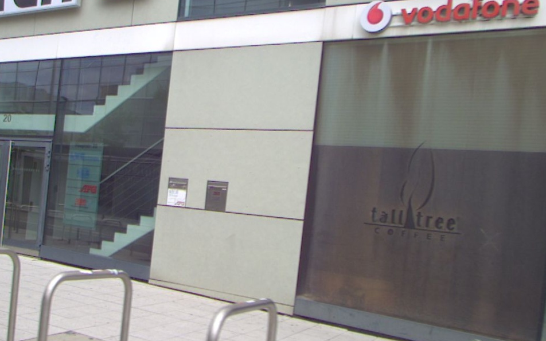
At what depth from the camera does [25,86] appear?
1302cm

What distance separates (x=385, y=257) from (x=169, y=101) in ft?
17.7

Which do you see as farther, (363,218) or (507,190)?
(363,218)

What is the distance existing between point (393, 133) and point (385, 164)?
0.41 metres

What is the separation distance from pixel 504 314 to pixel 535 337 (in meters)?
0.38

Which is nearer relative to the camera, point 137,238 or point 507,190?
point 507,190

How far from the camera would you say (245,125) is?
8696 millimetres

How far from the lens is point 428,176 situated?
7617 mm

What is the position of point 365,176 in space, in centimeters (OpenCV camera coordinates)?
(122, 9, 794)

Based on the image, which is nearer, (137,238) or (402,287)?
(402,287)

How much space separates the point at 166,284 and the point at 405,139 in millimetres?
4214

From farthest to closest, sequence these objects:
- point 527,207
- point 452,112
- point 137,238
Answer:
point 137,238, point 452,112, point 527,207

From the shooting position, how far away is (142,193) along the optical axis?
1760 centimetres

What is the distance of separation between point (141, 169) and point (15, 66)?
5530 millimetres

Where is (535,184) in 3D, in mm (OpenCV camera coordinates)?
(3034, 183, 7115)

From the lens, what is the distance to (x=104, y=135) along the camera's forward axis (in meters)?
11.0

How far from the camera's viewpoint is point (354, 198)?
795 centimetres

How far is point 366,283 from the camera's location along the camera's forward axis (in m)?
7.76

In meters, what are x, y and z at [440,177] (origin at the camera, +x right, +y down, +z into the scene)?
(2.08, 0.10, 7.56)

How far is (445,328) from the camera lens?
7.29m

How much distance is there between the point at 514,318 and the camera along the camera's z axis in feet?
23.1

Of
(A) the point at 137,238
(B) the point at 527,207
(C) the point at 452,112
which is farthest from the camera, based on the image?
(A) the point at 137,238

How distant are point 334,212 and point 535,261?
8.07ft
